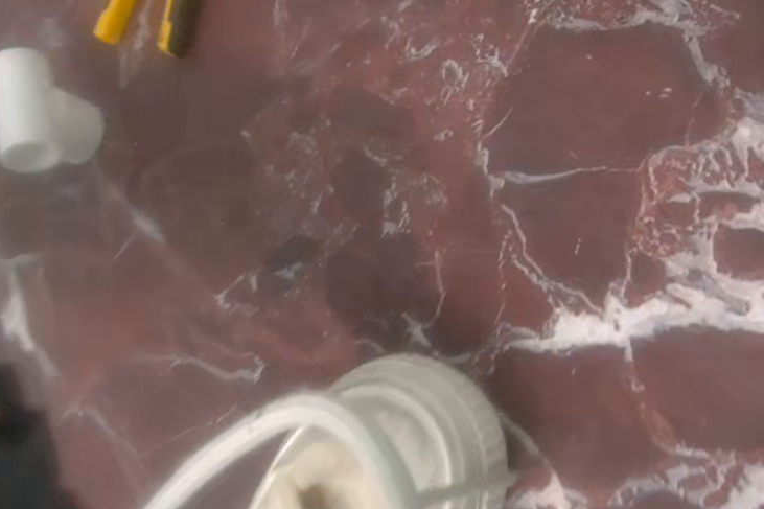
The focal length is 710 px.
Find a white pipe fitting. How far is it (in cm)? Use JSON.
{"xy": [38, 105], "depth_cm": 40.7}
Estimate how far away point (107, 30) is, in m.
0.446
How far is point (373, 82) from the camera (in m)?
0.371
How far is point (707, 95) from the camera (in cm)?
29.9
